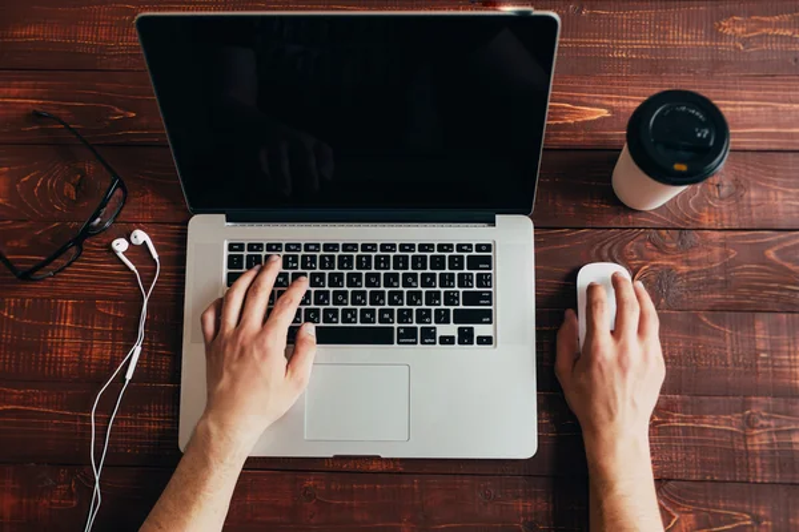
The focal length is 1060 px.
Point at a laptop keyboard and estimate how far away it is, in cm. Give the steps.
Pixel: (384, 289)
Opposite edges: (227, 270), (493, 305)
Size in pixels = √((493 − 227)² + (305 − 270)²) = 268 px
True size ≈ 26.5 cm
Distance = focal length × true size / size in pixels = 1060 × 26.5 / 268 = 104.8 cm
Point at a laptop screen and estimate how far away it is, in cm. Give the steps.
Pixel: (353, 109)
Opposite edges: (161, 105), (545, 113)
Size in pixels = √((545 − 161)² + (113 − 105)²) = 384 px
True size ≈ 34.7 cm
Distance = focal length × true size / size in pixels = 1060 × 34.7 / 384 = 95.8 cm
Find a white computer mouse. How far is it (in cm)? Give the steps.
Pixel: (602, 279)
Opposite edges: (579, 347), (605, 262)
Size in pixels = √((605 − 579)² + (347 − 262)²) = 89 px
True size ≈ 8.9 cm
Distance = focal length × true size / size in pixels = 1060 × 8.9 / 89 = 106.0 cm
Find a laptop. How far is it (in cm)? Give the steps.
Pixel: (368, 212)
Opposite edges: (296, 16), (460, 455)
Size in pixels = √((460 − 296)² + (455 − 16)²) = 469 px
True size ≈ 45.4 cm
Distance = focal length × true size / size in pixels = 1060 × 45.4 / 469 = 102.6 cm
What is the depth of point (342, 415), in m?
1.031
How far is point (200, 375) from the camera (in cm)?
104.6
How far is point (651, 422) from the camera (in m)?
1.042
